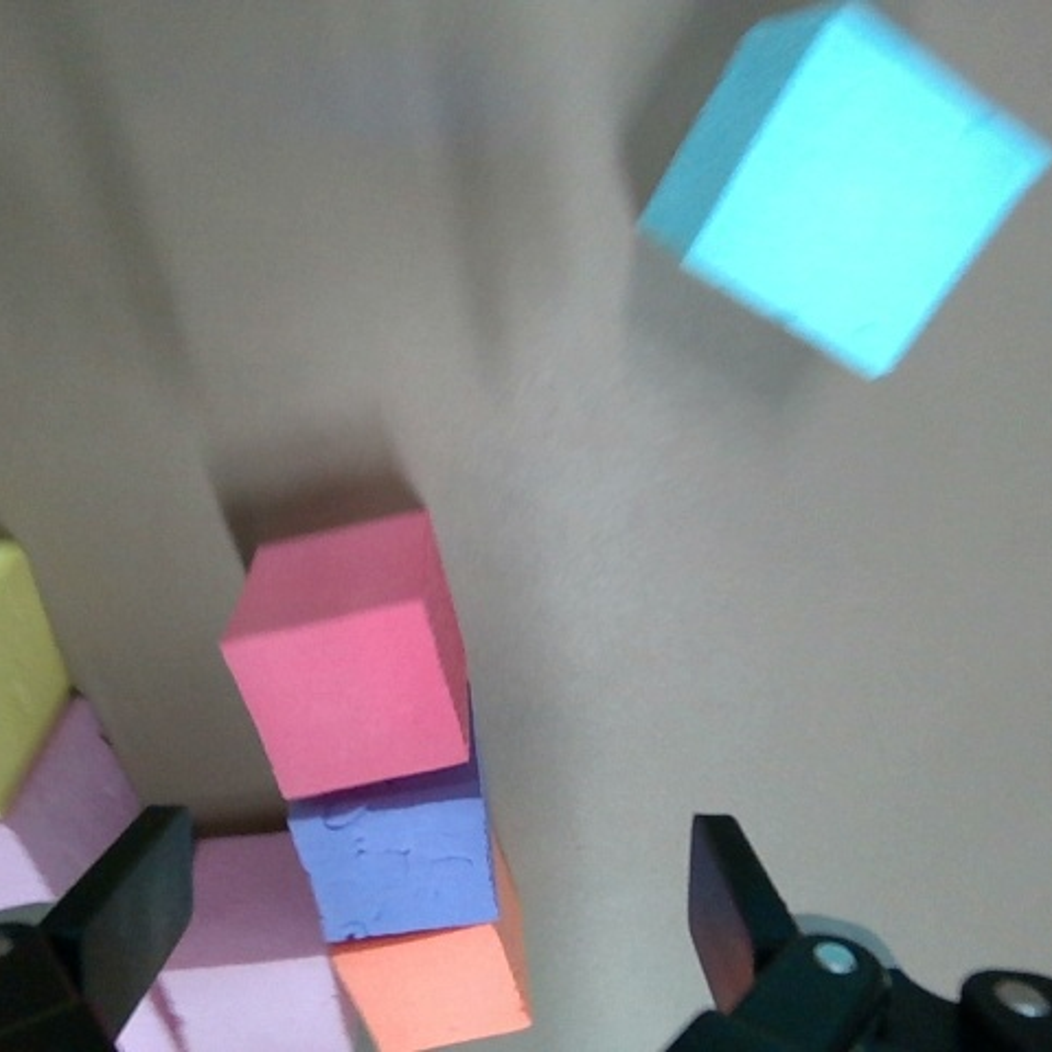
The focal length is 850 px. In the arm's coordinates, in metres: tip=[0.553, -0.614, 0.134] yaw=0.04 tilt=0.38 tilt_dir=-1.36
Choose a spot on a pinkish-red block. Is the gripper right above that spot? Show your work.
Pinkish-red block: at (345, 647)
Where the gripper would land: (436, 628)
Error right in the picture: about -0.025 m
Error up in the picture: about -0.001 m
Picture right, in the arm's axes = (cos(yaw), sin(yaw)) = (cos(0.04), sin(0.04)) = (0.999, 0.040)
Picture up, in the arm's axes = (-sin(yaw), cos(yaw)) = (-0.040, 0.999)
Move = error right * picture right + error up * picture up = -0.025 * (0.999, 0.040) + (-0.001) * (-0.040, 0.999) = (-0.025, -0.002) m
Target = tip + move = (0.553, -0.614) + (-0.025, -0.002) = (0.528, -0.616) m
Length of the move = sqrt((-0.025)^2 + (-0.002)^2) = 0.025 m
Lined up (within 0.02 m)? 0.025 >= 0.02, so no
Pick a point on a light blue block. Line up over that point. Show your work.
Light blue block: at (842, 176)
Where the gripper would land: (436, 628)
Error right in the picture: about 0.097 m
Error up in the picture: about 0.115 m
Picture right, in the arm's axes = (cos(yaw), sin(yaw)) = (cos(0.04), sin(0.04)) = (0.999, 0.040)
Picture up, in the arm's axes = (-sin(yaw), cos(yaw)) = (-0.040, 0.999)
Move = error right * picture right + error up * picture up = 0.097 * (0.999, 0.040) + 0.115 * (-0.040, 0.999) = (0.092, 0.119) m
Target = tip + move = (0.553, -0.614) + (0.092, 0.119) = (0.645, -0.495) m
Length of the move = sqrt(0.092^2 + 0.119^2) = 0.150 m
Lined up already (within 0.02 m)? 0.150 >= 0.02, so no
